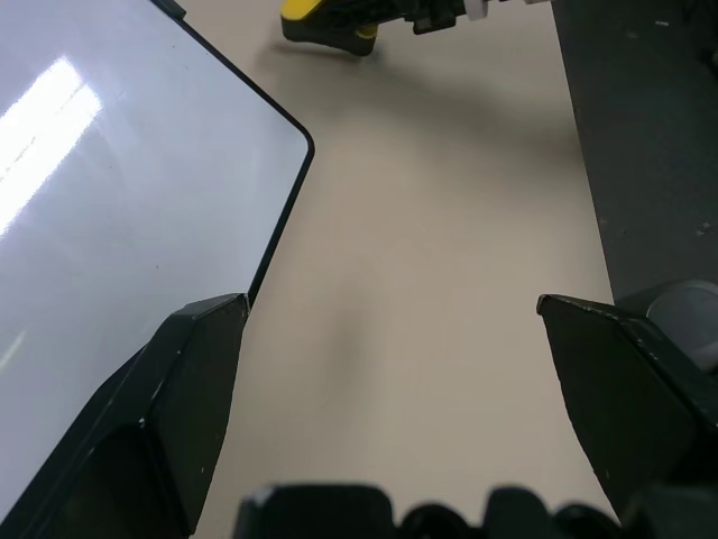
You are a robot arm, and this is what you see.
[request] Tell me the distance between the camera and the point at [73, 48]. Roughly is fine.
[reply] 18 cm
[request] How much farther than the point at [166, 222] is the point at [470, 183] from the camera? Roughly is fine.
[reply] 10 cm
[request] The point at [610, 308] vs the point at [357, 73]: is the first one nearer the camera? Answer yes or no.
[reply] yes
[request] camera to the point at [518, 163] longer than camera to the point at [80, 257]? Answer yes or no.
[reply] yes
